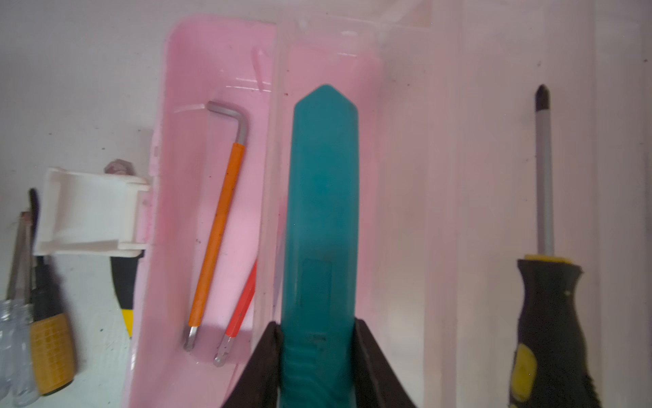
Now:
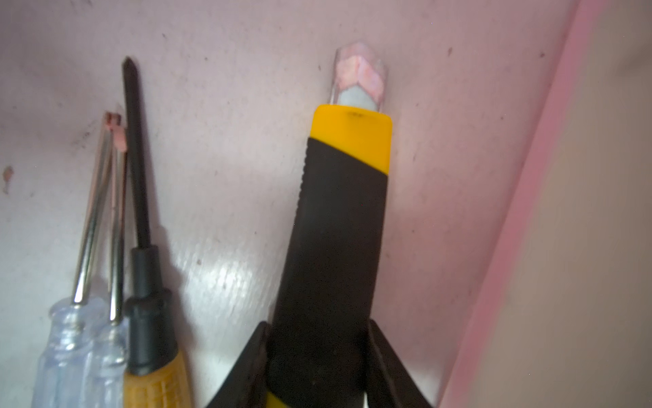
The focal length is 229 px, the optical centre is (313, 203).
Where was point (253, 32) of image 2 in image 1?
[83, 168]
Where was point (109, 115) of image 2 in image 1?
[23, 213]
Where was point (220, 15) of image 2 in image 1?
[69, 165]
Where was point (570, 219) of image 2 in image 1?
[231, 210]
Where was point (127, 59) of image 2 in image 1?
[31, 189]
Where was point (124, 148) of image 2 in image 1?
[30, 225]
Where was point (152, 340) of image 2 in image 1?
[44, 304]
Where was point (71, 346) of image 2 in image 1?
[5, 319]
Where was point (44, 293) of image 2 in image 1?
out of view
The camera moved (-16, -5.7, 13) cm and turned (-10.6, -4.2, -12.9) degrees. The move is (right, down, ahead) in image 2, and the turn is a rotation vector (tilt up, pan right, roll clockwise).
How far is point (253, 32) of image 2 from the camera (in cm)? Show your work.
In image 1: (83, 168)
Lens distortion: small, but non-square pixels can throw off triangulation
Depth by eye: about 8.5 cm
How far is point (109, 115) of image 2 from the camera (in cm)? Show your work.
In image 1: (23, 213)
Lens distortion: small
Corrected for the turn = (23, 213) rotated by (10.6, 4.2, 12.9) degrees = (64, 111)
Parallax in x = 64 - 109 = -45 px
Pixels from centre = 64 - 313 = -249 px
Depth = (focal length * move right - pixels from centre * move ahead) / parallax = (229 * (-16) - (-249) * 13) / (-45) = (-3664 - (-3237)) / (-45) = -427 / (-45) = 9.5 cm
